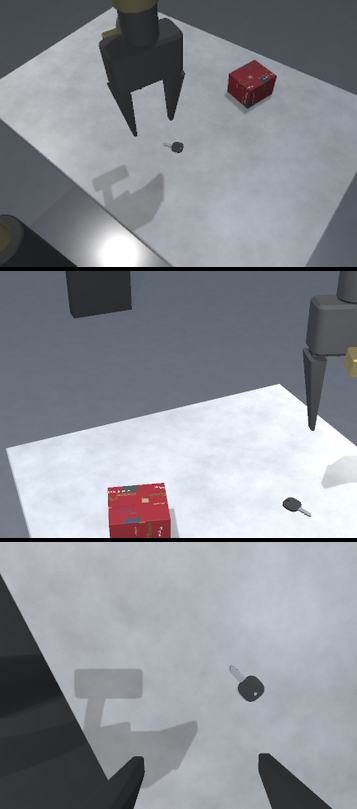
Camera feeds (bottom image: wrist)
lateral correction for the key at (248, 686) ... right
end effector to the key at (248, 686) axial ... 0.12 m
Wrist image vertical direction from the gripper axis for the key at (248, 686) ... up
